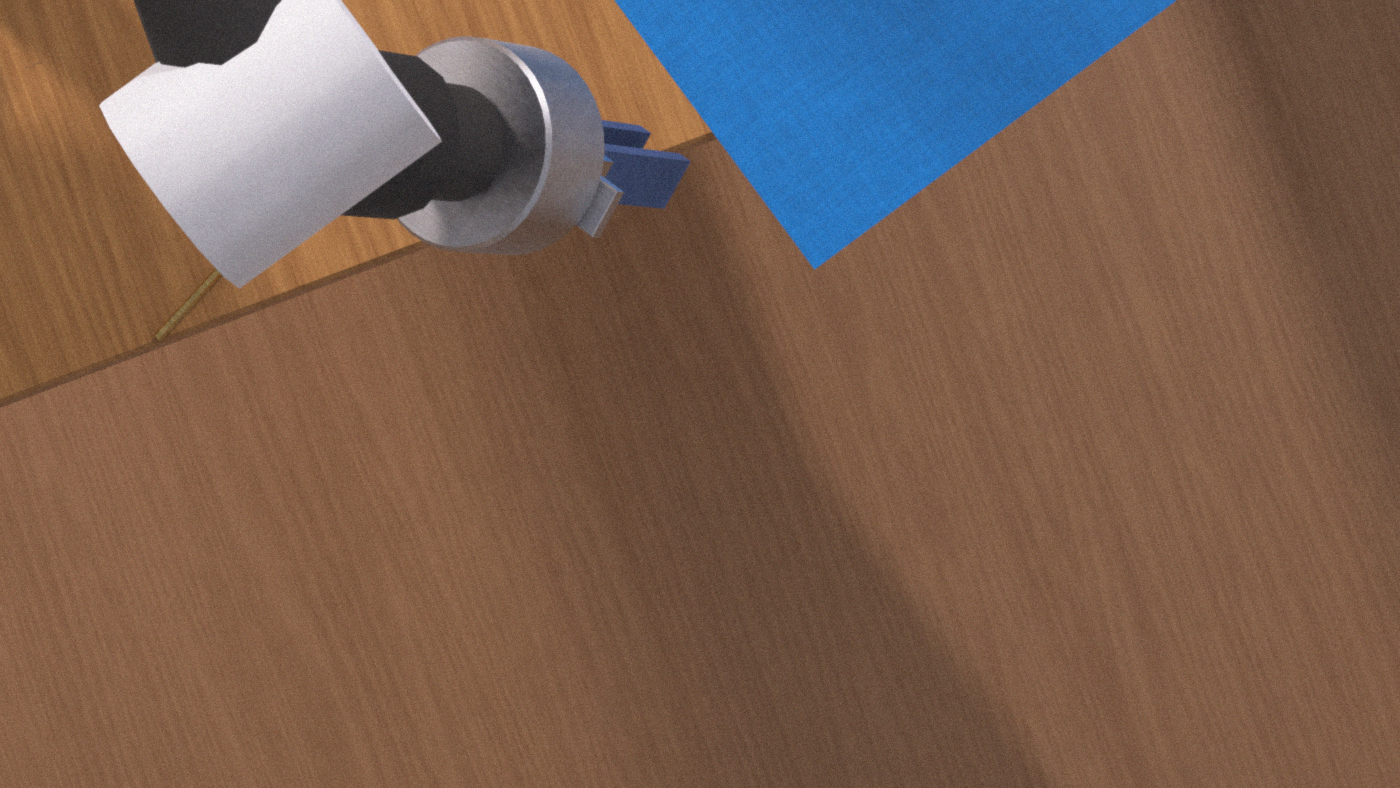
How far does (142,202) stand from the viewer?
1348 mm

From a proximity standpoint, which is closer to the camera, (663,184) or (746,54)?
(663,184)

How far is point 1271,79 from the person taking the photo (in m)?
2.082

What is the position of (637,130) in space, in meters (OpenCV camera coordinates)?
(-0.026, -0.110, 1.220)

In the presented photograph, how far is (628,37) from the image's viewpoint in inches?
53.05

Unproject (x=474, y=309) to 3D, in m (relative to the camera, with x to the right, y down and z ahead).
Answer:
(-0.161, -0.060, 2.083)

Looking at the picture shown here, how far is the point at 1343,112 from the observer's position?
208.2cm

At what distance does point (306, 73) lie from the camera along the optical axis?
0.963 metres

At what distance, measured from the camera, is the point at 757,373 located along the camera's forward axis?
2.083m

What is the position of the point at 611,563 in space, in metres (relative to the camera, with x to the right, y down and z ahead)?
(-0.063, 0.121, 2.084)

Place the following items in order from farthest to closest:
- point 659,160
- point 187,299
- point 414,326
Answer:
point 414,326
point 187,299
point 659,160

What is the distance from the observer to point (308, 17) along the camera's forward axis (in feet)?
3.170

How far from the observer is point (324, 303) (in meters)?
2.083

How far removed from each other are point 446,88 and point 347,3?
31.4cm

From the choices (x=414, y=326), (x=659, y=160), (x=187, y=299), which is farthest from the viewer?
(x=414, y=326)

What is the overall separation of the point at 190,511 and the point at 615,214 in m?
0.371

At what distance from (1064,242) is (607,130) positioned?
933 mm

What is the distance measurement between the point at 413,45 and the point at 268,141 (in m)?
0.391

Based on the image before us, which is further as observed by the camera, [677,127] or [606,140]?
[677,127]

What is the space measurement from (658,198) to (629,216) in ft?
2.849

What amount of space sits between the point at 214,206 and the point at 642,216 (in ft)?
3.686

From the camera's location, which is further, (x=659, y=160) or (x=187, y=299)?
(x=187, y=299)

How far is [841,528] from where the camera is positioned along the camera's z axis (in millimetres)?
2084
